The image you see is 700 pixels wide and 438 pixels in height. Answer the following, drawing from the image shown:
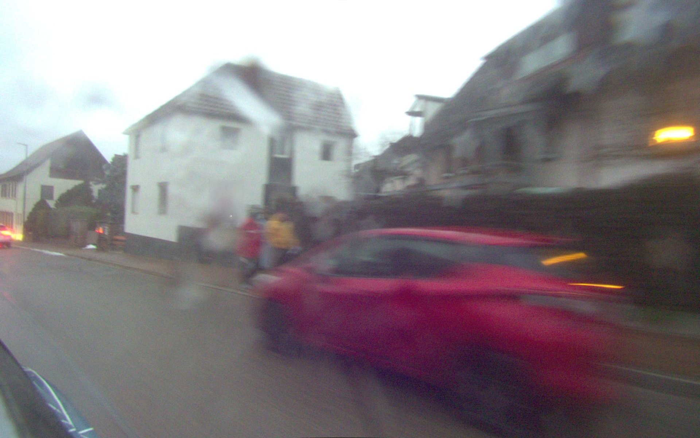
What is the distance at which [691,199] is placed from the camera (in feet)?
14.6

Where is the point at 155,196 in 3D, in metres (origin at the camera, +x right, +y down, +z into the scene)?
(-7.96, -0.84, 15.31)

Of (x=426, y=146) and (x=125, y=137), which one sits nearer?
(x=426, y=146)

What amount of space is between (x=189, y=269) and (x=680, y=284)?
40.6ft

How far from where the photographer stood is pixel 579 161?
323 inches

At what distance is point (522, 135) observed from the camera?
10110 mm

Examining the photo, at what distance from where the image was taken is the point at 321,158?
16.3m

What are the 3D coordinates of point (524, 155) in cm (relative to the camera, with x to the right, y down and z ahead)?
(497, -166, 1003)

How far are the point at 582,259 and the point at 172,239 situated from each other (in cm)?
1390

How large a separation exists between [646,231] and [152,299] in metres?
16.1

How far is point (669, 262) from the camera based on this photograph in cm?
459

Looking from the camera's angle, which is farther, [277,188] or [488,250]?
[277,188]

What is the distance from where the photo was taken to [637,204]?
4.72 meters

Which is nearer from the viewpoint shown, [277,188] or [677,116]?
[677,116]

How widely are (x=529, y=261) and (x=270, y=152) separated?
13.7 metres

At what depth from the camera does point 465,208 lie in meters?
6.19

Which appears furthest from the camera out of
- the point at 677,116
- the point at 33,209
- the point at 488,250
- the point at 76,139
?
the point at 76,139

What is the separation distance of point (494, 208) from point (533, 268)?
11.6 ft

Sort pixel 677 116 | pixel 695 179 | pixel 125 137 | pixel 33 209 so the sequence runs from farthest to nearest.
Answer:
1. pixel 33 209
2. pixel 125 137
3. pixel 695 179
4. pixel 677 116

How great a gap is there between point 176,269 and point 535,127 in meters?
11.4

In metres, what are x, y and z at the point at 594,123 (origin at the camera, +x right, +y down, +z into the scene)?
(5.34, -1.96, 7.78)

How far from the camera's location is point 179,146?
13.7 metres

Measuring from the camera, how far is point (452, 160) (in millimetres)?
13765
